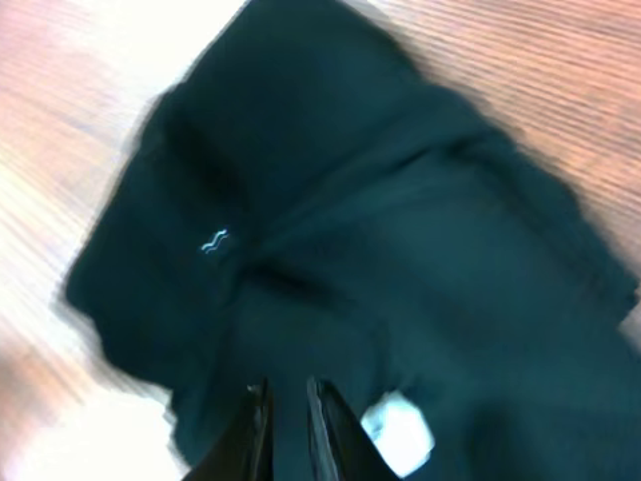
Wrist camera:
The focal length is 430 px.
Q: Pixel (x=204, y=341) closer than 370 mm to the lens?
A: Yes
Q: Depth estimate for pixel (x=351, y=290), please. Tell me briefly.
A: 167 mm, roughly.
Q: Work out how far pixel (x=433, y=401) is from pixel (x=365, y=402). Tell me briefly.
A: 25 mm or so.
